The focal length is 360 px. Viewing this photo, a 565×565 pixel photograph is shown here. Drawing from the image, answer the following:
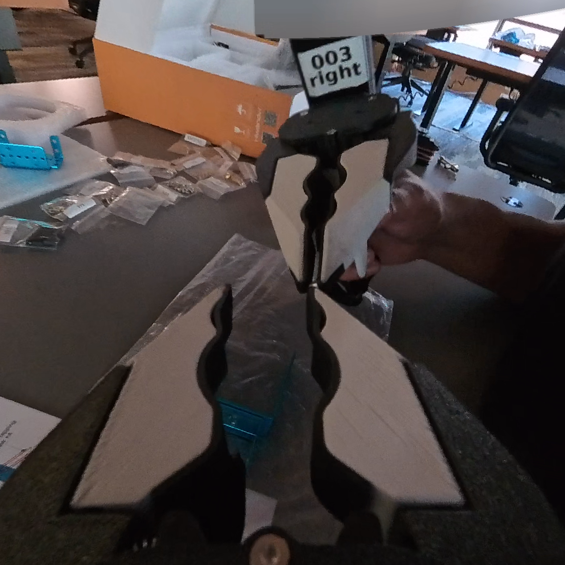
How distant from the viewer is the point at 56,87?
1.969ft

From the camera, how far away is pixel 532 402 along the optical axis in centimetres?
22.8

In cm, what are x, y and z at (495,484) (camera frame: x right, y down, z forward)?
(3.9, 3.7, 6.2)

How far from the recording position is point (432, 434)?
2.84 inches

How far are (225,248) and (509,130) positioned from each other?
2206 mm

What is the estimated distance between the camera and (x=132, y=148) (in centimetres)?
48.4

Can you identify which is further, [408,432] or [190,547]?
[408,432]

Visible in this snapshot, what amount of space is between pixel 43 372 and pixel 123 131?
406mm

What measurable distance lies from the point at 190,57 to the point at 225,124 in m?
0.26

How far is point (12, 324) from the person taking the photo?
0.802ft

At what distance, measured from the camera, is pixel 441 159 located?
2.196 ft

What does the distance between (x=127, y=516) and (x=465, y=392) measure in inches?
11.11

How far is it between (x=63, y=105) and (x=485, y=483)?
603 millimetres

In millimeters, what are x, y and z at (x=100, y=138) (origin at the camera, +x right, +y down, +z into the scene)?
(-239, -184, 490)

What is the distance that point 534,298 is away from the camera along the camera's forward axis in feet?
0.92

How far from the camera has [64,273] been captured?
0.29 meters

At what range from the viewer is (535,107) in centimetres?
194.9

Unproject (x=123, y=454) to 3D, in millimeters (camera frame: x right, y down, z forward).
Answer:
(-31, 34, 66)
